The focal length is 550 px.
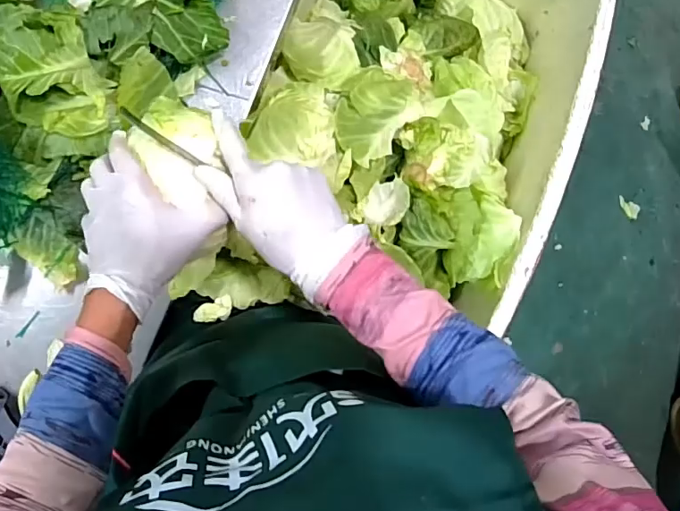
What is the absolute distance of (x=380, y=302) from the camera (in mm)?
388

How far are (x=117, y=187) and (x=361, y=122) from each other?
12.44 inches

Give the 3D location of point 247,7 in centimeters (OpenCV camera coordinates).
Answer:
(-8.9, -26.1, 53.3)

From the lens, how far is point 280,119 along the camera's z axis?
0.590 m

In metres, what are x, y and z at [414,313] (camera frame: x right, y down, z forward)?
(0.054, 0.041, 0.385)

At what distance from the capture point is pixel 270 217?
0.397 meters

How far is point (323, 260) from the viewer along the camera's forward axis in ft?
1.303

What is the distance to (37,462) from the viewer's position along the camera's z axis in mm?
301

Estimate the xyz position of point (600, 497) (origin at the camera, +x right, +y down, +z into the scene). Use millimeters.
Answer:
(151, 131, 257)

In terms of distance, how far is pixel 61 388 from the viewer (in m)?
0.322

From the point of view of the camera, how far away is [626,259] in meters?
1.438

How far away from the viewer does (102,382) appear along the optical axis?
1.103 feet

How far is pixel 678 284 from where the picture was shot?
1.475 meters

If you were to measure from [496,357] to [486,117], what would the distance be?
17.92 inches
